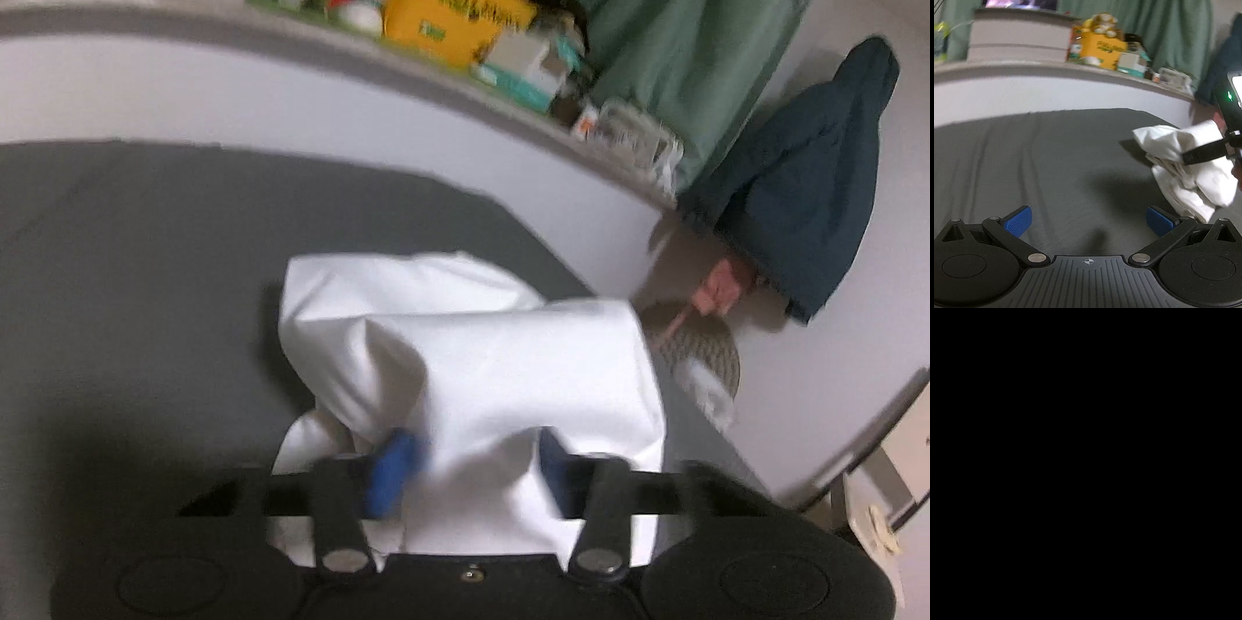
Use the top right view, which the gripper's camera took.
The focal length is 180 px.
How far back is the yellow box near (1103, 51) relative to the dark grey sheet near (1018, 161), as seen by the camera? The additional distance from the camera to the yellow box near (1103, 51), beyond the dark grey sheet near (1018, 161), is 69.2 cm.
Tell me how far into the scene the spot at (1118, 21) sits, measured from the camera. The spot at (1118, 21) appears at a camera distance of 118.0 cm.
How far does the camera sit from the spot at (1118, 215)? The scene depth at the spot at (1118, 215) is 22.7 cm.
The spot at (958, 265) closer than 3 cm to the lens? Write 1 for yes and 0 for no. 0
